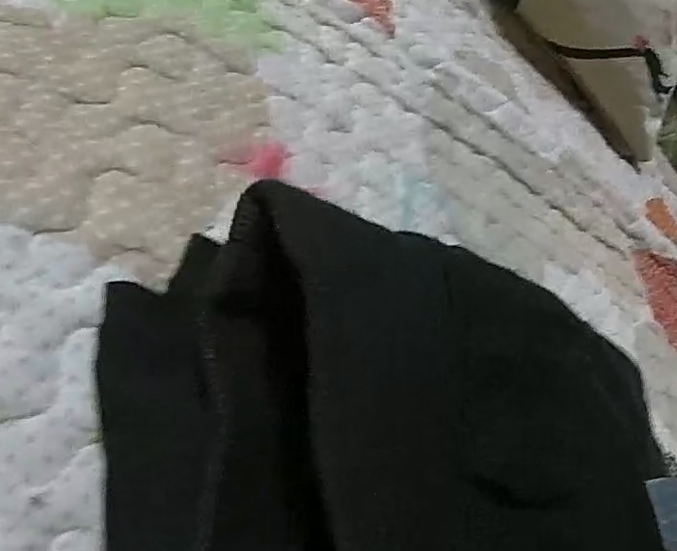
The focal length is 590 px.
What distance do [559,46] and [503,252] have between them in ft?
0.77

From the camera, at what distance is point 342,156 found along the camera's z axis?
219 mm

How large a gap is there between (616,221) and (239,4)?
275mm

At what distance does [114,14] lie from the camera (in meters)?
0.17

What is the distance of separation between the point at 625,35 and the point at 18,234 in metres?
0.43

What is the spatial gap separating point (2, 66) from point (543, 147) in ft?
0.93

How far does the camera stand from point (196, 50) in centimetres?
19.2

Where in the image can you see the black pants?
(367, 504)

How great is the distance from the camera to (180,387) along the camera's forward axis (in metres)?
0.12

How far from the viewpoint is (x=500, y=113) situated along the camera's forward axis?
1.041ft

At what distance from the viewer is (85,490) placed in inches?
4.17

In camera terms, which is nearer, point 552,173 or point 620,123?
point 552,173

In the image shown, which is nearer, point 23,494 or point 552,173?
point 23,494

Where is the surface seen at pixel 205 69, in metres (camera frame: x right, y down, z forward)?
(-0.043, -0.071, 0.189)

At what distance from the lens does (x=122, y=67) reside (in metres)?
0.17

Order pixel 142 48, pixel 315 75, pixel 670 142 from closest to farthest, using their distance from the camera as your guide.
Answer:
1. pixel 142 48
2. pixel 315 75
3. pixel 670 142

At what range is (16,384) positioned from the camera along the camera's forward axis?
0.11 meters

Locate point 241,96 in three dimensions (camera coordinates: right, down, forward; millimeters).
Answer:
(-32, -62, 195)
